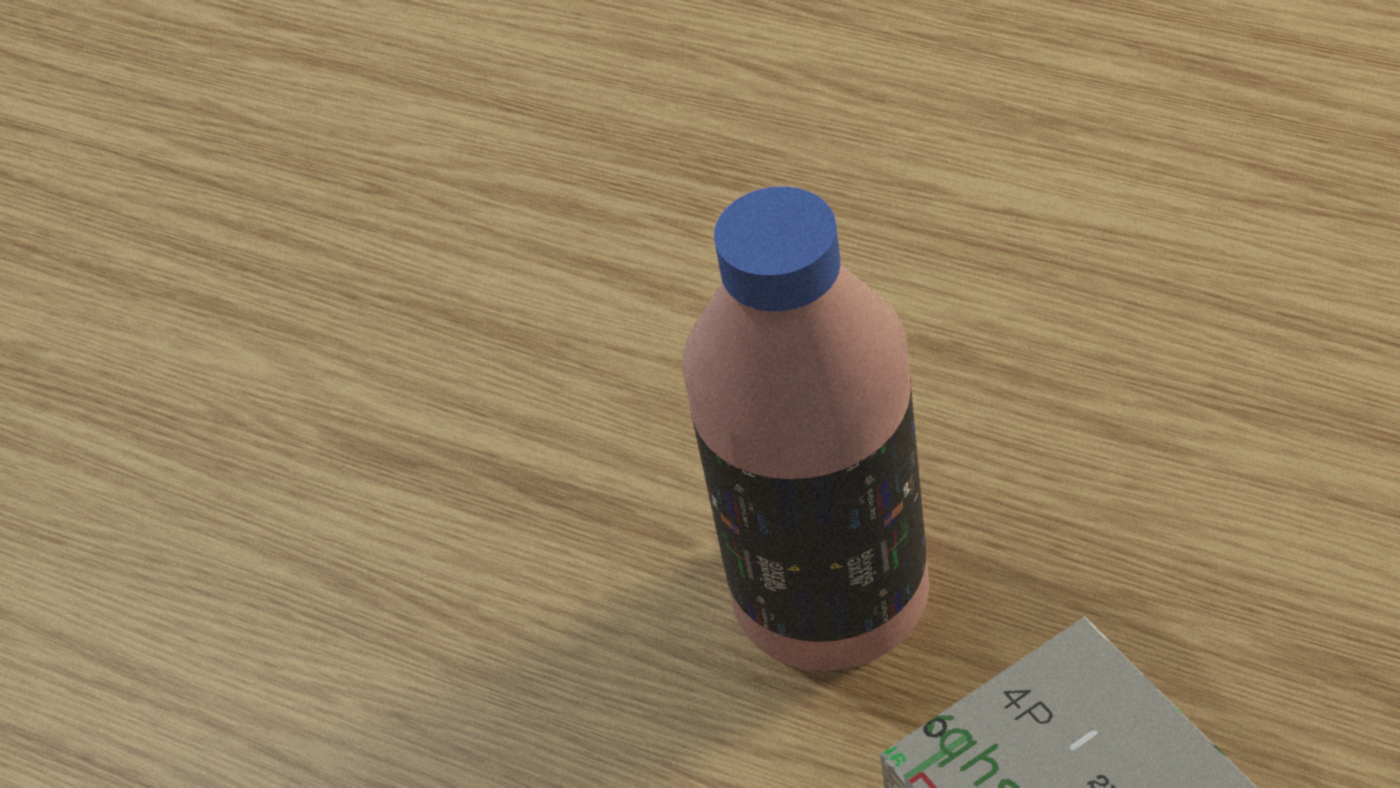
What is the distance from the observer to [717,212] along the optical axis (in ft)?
2.468

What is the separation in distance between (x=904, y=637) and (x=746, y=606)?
48 mm

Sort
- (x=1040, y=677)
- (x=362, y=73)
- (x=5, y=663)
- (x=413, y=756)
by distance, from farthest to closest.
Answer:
(x=362, y=73)
(x=5, y=663)
(x=413, y=756)
(x=1040, y=677)

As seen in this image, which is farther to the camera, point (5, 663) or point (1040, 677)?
point (5, 663)

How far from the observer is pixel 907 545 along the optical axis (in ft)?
1.976

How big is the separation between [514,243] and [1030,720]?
0.308m

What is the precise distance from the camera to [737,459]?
0.560m

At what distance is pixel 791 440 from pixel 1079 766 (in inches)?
4.23

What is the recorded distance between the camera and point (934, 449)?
673mm

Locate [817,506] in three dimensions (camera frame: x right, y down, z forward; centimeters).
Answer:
(3.1, 2.9, 56.7)

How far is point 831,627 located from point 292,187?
0.961ft

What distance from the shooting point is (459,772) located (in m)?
0.621

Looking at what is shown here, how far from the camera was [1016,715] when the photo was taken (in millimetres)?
516

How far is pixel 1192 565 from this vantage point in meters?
0.633

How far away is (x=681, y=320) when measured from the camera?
0.722m

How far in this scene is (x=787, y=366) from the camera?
21.24 inches

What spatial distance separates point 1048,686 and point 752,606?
0.119 meters

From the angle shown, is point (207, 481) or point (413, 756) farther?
point (207, 481)

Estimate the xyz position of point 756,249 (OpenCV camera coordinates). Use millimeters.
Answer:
(14, -35, 527)

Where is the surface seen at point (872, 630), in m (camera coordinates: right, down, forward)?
(0.049, 0.067, 0.616)

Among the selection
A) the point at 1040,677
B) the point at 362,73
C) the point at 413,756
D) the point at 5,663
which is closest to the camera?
the point at 1040,677

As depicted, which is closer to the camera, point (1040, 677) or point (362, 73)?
point (1040, 677)

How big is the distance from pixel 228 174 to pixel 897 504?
0.330 metres
